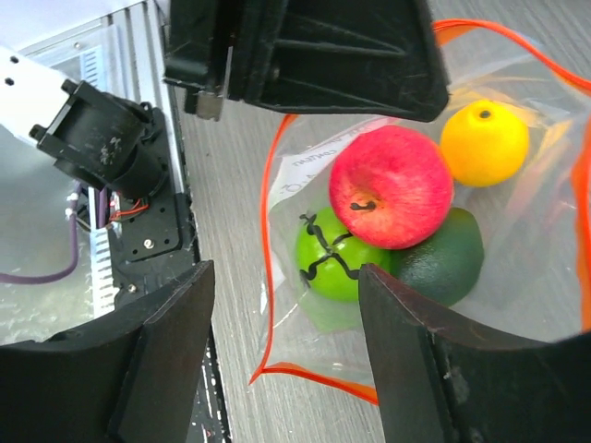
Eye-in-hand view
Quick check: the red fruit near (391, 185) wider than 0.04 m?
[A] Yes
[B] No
A

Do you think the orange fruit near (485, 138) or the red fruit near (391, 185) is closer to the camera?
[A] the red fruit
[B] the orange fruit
A

